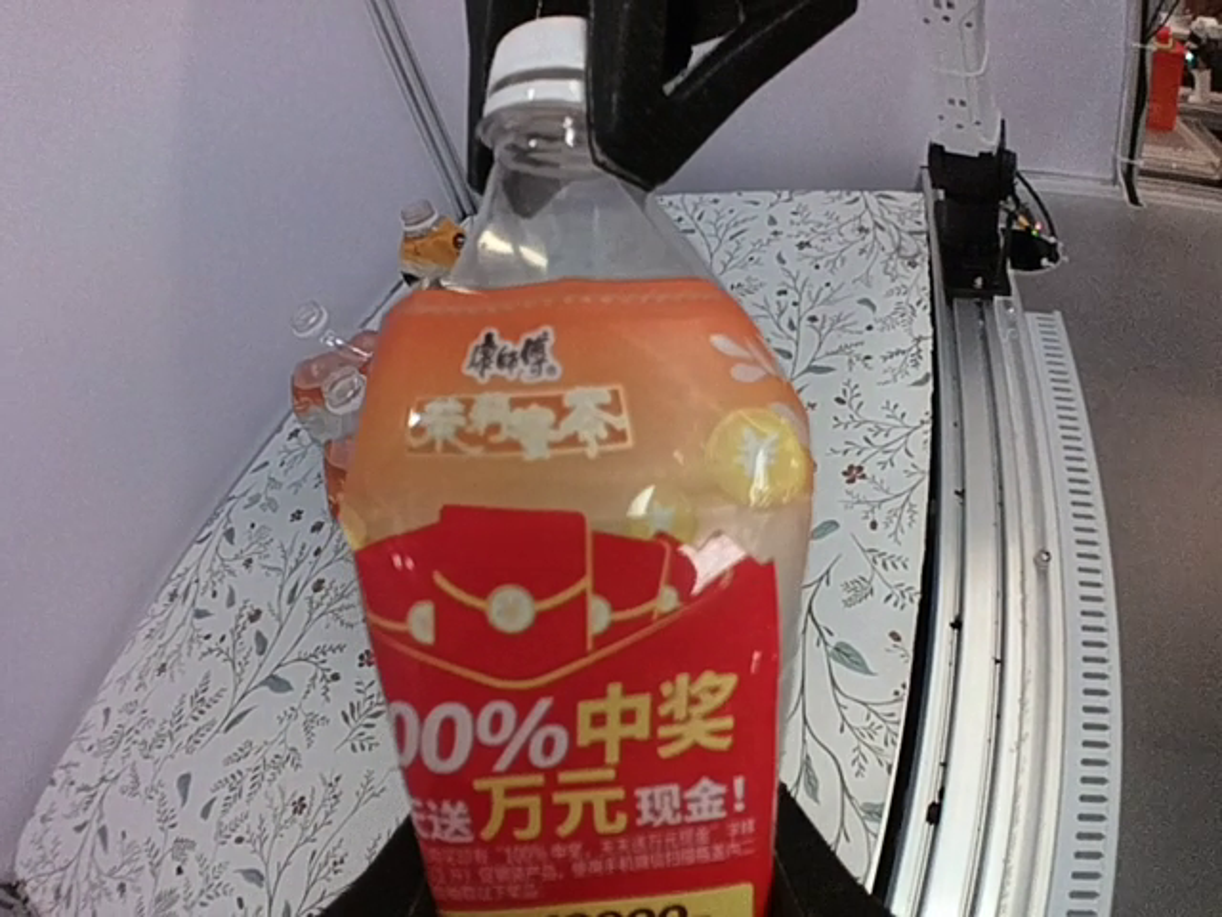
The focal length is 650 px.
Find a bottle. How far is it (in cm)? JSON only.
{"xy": [575, 514], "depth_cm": 6.2}
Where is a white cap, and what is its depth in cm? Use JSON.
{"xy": [537, 58], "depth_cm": 9.4}
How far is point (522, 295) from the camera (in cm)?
7.3
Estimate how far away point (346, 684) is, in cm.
45.1
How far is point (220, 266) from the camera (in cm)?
65.2
